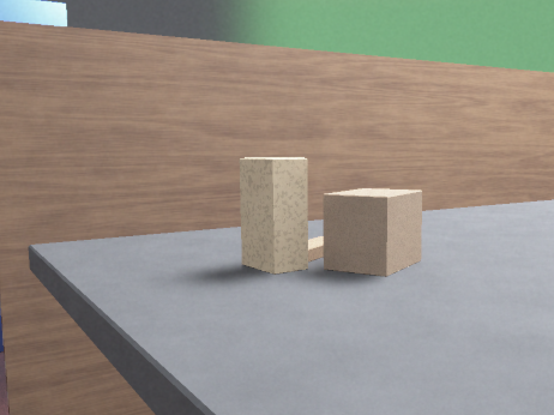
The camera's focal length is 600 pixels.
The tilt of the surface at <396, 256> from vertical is 0 degrees.
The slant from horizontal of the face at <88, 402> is 90 degrees.
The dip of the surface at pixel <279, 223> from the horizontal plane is 90 degrees.
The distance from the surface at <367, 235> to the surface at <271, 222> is 80 millimetres.
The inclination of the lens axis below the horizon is 6 degrees.
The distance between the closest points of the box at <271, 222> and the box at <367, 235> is 13 millimetres.
